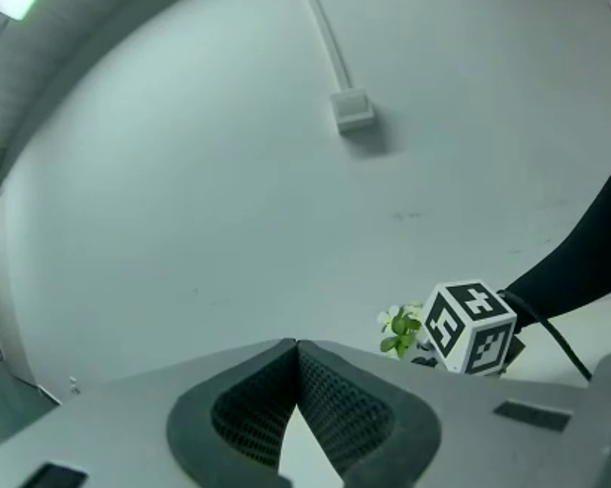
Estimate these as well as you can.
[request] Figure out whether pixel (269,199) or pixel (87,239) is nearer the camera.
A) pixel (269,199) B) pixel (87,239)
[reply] A)
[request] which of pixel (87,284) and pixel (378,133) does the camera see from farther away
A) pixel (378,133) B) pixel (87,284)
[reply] B)
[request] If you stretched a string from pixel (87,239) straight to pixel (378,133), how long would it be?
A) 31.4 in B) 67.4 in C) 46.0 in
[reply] C)
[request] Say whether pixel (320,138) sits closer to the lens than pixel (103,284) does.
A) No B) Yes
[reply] B)
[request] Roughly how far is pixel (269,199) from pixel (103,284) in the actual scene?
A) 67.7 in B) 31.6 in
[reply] B)
